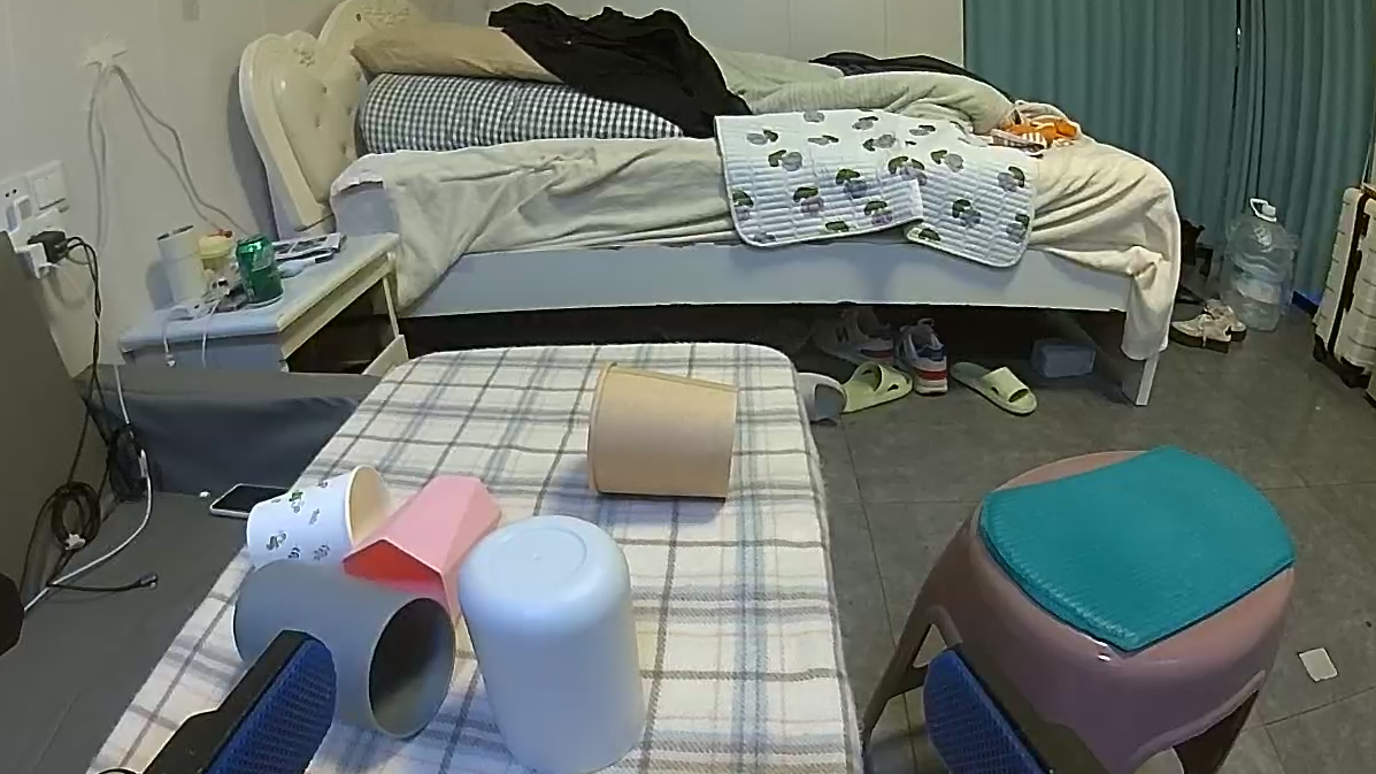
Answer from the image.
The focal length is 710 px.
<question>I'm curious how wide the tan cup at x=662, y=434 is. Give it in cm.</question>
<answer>Something like 8.7 cm.</answer>
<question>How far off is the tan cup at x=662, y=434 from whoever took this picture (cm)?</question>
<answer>Approximately 42.8 cm.</answer>
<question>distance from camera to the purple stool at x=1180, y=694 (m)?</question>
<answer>Roughly 0.352 m.</answer>
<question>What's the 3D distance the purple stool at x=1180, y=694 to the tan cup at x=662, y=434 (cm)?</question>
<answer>The distance is about 40.4 cm.</answer>
